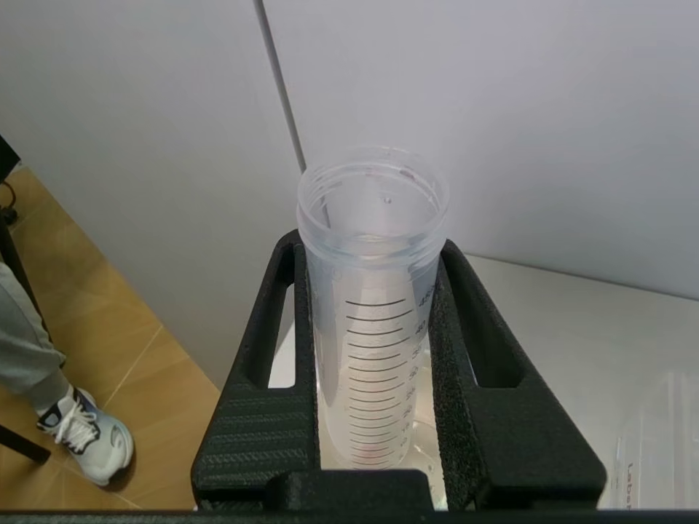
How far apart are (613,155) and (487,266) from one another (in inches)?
4.58

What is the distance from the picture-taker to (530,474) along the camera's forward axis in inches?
2.60

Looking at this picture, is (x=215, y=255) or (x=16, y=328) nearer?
(x=215, y=255)

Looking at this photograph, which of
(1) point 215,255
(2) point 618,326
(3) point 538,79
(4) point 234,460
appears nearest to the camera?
(4) point 234,460

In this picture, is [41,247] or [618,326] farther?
[41,247]

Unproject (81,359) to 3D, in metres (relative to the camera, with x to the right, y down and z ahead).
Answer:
(-0.769, 0.281, 1.303)

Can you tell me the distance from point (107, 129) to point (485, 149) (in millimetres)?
344

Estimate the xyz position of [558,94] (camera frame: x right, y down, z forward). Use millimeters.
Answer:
(101, -81, 232)

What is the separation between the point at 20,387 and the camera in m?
0.979

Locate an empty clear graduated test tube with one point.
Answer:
(372, 319)

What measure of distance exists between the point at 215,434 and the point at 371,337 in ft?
0.175

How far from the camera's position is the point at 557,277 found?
1.065ft

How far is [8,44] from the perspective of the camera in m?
0.373

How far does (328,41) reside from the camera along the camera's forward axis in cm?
25.7

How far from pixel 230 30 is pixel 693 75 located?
234 millimetres

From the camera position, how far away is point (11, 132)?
510 mm

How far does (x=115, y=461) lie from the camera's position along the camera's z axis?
41.46 inches

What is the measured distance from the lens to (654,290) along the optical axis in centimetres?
30.5
